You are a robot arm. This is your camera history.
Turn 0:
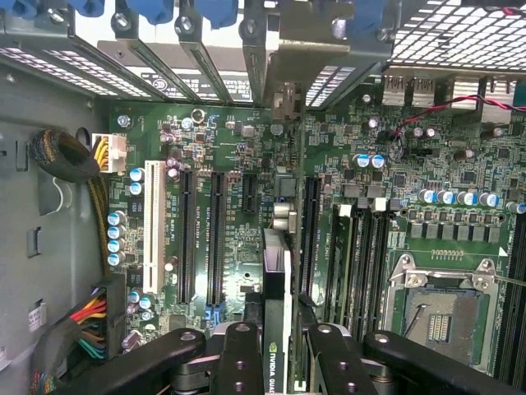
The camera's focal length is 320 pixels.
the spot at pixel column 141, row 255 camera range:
22 cm
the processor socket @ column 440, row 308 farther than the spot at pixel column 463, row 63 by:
6 cm
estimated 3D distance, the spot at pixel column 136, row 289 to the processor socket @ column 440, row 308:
21 cm
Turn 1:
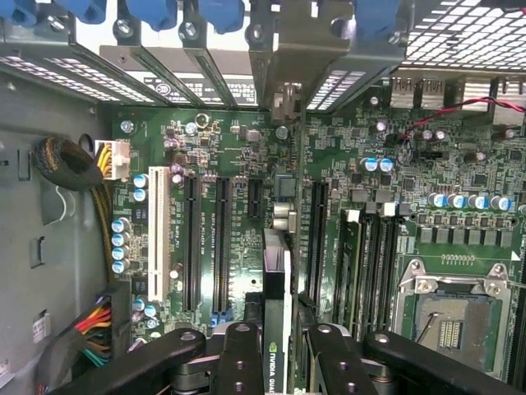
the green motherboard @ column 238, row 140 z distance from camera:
21 cm
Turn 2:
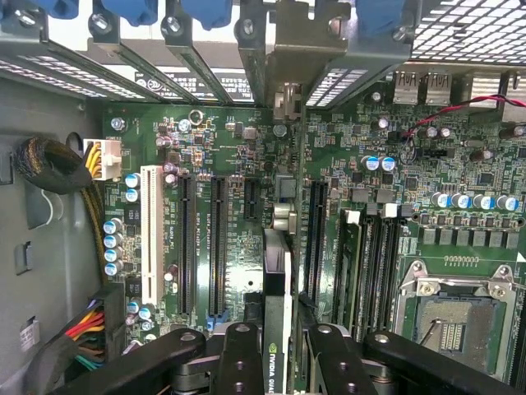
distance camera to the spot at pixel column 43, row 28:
9 cm
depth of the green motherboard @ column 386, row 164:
19 cm
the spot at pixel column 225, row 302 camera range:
22 cm
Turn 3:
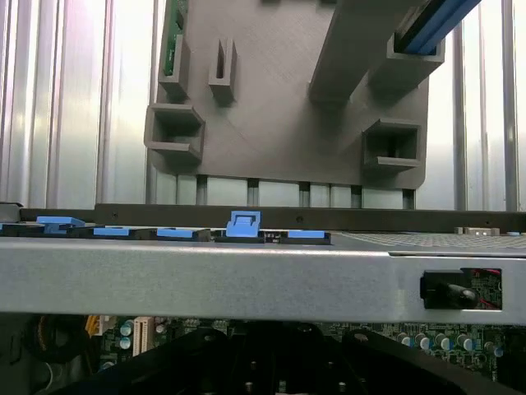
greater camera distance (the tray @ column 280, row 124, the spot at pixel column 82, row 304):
the tray @ column 280, row 124
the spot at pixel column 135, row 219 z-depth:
24 cm
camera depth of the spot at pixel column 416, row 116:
25 cm
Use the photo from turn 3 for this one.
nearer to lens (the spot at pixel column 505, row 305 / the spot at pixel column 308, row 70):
the spot at pixel column 505, row 305
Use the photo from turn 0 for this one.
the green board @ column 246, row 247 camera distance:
22 cm
